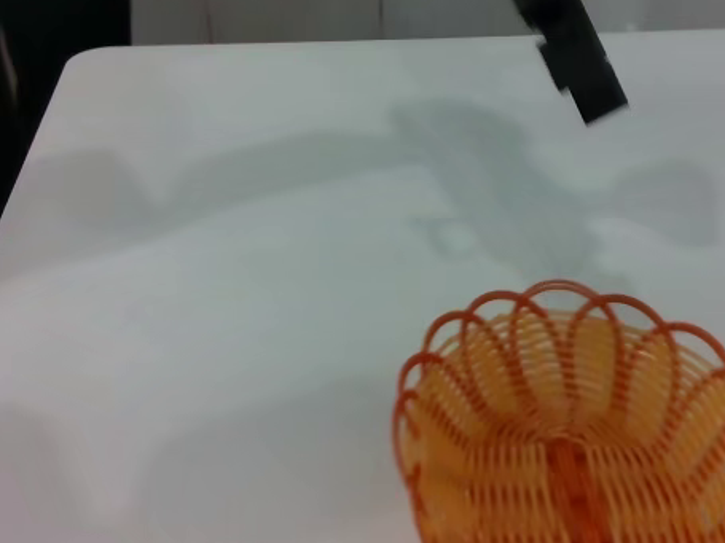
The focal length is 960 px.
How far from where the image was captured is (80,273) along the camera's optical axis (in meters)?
0.519

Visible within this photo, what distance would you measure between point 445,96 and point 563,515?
1.352 feet

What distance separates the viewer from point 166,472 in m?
0.402

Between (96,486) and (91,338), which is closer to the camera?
(96,486)

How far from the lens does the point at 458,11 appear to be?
1.620 metres

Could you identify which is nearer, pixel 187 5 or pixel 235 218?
pixel 235 218

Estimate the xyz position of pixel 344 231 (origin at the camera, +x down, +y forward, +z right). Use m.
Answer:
(-0.023, 0.553, -0.010)

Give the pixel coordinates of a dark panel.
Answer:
(16, 121)

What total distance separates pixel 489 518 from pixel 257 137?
0.361 m

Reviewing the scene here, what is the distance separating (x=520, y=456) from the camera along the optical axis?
0.382 metres

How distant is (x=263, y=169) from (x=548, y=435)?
0.958 feet

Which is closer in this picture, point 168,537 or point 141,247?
point 168,537

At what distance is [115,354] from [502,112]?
0.343 metres

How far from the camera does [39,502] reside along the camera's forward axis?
390 mm

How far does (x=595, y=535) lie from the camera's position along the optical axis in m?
0.347

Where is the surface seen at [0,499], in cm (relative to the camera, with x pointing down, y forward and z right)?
(9.0, 39.2, -14.1)

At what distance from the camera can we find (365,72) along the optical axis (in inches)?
28.99

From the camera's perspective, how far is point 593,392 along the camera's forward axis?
1.301 feet
